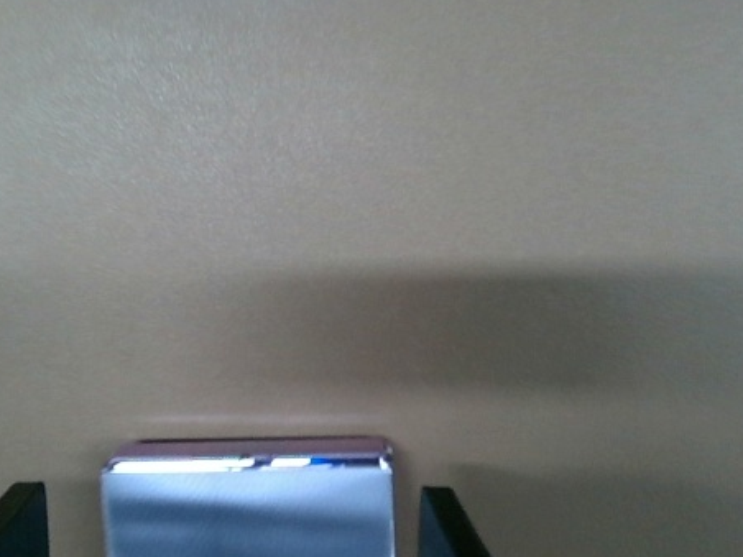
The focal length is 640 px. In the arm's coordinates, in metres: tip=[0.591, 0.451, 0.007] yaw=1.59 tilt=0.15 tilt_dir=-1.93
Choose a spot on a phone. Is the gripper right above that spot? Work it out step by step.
Phone: at (249, 554)
Going straight down, the gripper lands at: (240, 501)
Error right in the image ≈ 0.003 m
Error up in the image ≈ -0.012 m
Image right, in the arm's axes = (cos(yaw), sin(yaw)) = (cos(1.59), sin(1.59)) = (-0.019, 1.000)
Image up, in the arm's axes = (-sin(yaw), cos(yaw)) = (-1.000, -0.019)
Move = error right × image right + error up × image up = 0.003 × (-0.019, 1.000) + (-0.012) × (-1.000, -0.019) = (0.012, 0.003) m
Goal = tip + move = (0.591, 0.451) + (0.012, 0.003) = (0.603, 0.454) m
Distance to move = √(0.012² + 0.003²) = 0.012 m
Lined up (within 0.02 m)? 0.012 < 0.02, so yes
